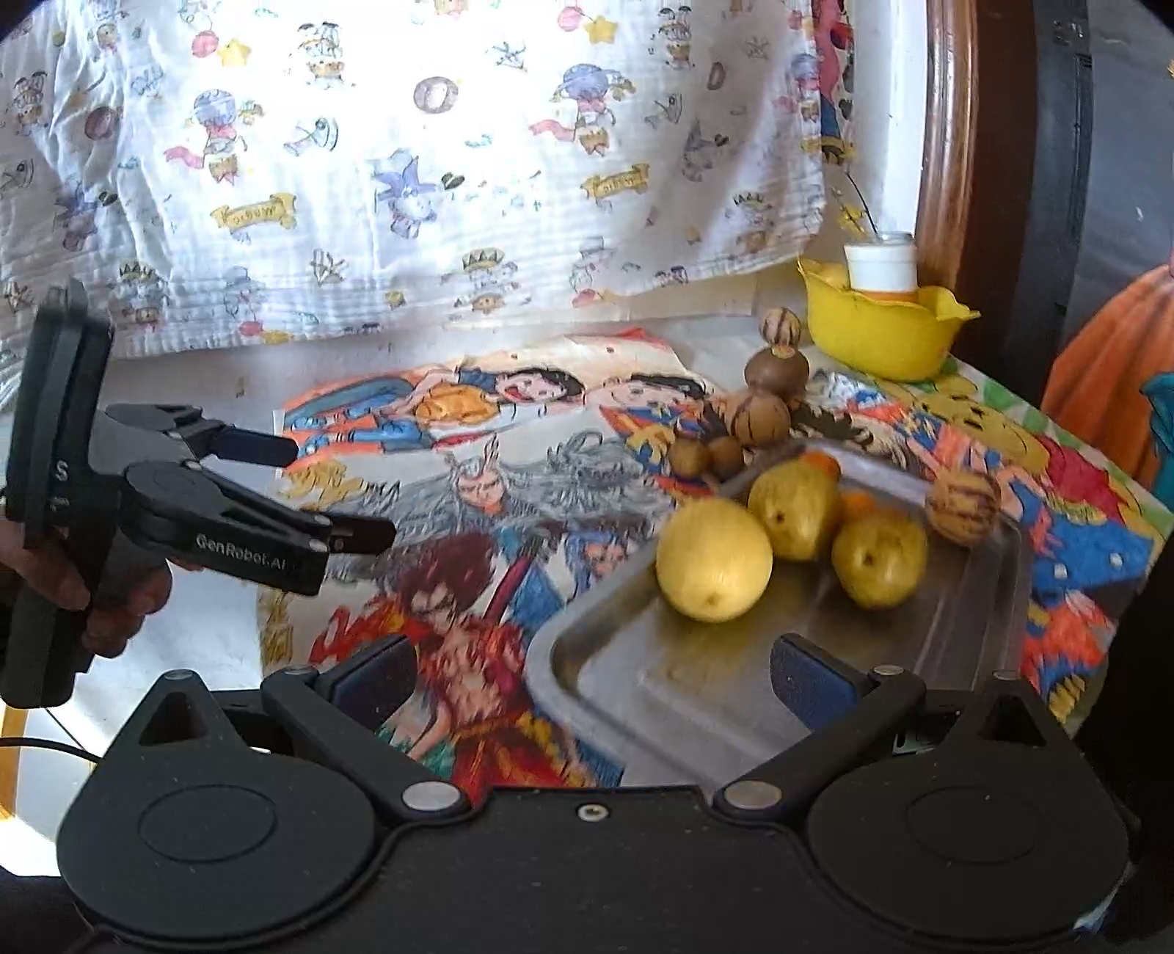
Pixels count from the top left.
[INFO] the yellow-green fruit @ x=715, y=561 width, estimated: 2.2 in
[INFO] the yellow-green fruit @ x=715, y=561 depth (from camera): 9.4 in
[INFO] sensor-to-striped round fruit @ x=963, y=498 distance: 11.1 in
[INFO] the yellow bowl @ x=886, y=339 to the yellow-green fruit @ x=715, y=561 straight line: 15.9 in
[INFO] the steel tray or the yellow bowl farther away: the yellow bowl
